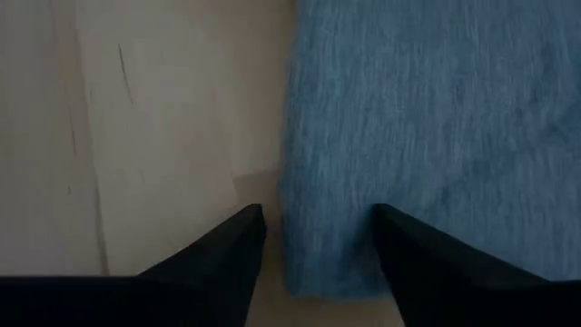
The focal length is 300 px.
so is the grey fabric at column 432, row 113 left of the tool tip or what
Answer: nope
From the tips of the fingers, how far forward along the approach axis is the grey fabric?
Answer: 2.9 cm
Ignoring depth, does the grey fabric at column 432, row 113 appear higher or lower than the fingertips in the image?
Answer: higher
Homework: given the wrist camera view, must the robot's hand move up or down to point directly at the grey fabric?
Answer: up
